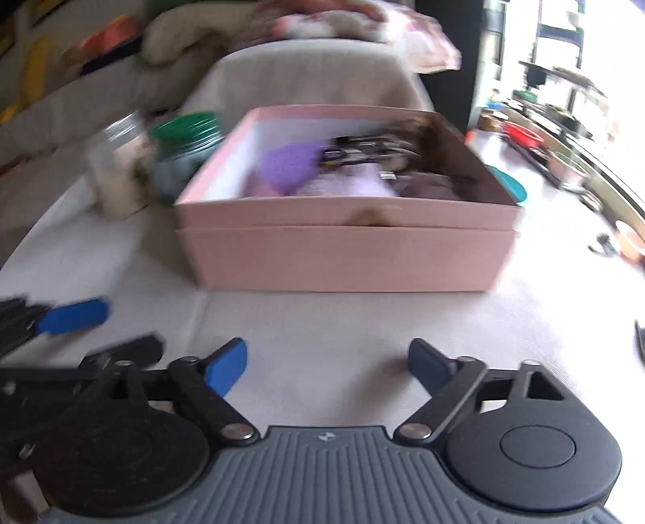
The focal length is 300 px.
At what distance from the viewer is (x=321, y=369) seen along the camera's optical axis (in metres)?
0.154

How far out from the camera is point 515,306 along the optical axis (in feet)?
0.587

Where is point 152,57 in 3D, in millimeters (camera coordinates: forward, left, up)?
(685, 576, 710)

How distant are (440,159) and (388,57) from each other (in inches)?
6.65

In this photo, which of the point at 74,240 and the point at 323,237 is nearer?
the point at 323,237

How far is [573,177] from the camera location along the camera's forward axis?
1429 mm

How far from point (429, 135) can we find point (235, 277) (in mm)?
242

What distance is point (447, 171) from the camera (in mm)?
253

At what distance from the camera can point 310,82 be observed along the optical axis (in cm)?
33.0

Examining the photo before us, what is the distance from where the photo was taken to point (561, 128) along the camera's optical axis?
4.381 feet

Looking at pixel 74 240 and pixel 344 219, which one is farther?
pixel 74 240

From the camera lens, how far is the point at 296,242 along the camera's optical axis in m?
0.161

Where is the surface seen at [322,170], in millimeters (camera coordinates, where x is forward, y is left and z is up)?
(195, 2, 67)

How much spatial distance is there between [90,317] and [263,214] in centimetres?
14.0

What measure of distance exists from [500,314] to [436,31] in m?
0.580

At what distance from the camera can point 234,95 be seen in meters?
0.343

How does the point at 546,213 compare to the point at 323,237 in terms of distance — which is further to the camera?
the point at 546,213
